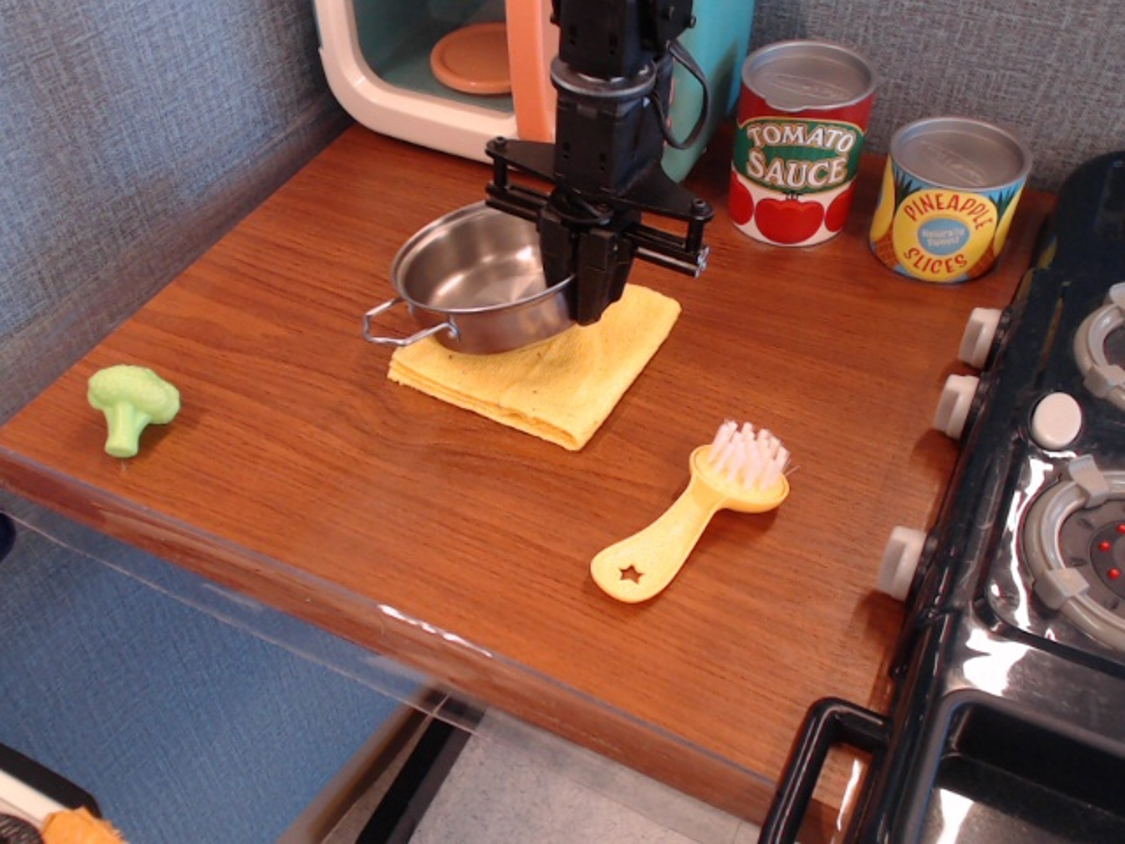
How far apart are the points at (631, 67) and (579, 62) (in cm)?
2.0
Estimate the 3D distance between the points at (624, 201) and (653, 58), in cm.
5.4
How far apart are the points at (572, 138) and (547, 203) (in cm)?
3.5
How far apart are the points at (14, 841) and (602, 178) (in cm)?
29.2
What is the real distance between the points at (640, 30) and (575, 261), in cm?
10.6
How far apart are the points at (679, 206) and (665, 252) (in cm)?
2.1
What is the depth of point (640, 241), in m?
0.431
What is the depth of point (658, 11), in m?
0.373
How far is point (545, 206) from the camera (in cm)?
43.8
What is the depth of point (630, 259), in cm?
44.5
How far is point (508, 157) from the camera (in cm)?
43.9
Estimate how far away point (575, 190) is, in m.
0.423
